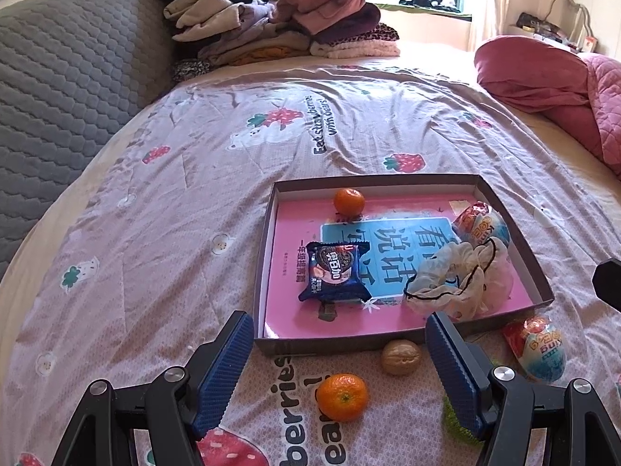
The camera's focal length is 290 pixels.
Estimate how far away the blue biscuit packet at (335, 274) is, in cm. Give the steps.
Actual size: about 6.1 cm
Endpoints: (335, 243), (335, 301)
Size in the image = 301 - 243 = 58 px
Distance = focal length * actual size / size in the image = 290 * 6.1 / 58 = 30.5 cm
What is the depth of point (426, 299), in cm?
25.1
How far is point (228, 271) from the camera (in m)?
0.30
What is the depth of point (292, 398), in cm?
21.6
